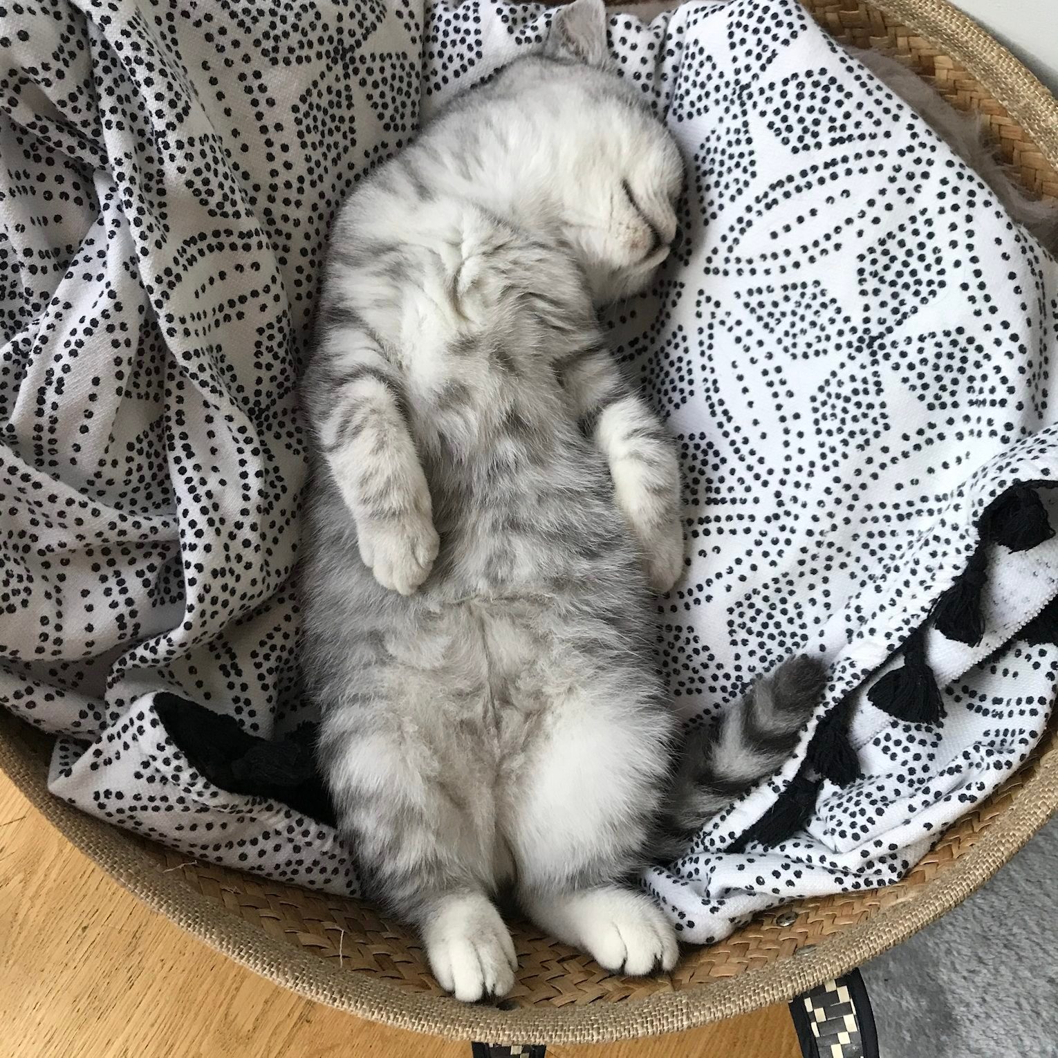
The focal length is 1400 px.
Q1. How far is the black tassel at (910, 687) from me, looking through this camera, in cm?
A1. Around 56.1 cm.

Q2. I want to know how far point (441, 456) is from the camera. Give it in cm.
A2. Depth: 60.4 cm.

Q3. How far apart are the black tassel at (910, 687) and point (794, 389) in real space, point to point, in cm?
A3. Estimated: 14.5 cm.

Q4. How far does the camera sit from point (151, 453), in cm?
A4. Roughly 59.4 cm from the viewpoint.

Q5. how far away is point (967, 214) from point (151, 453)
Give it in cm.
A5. They're about 35.9 cm apart.

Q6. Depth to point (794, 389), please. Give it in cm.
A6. Estimated at 62.4 cm.

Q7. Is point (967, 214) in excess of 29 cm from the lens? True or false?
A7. True

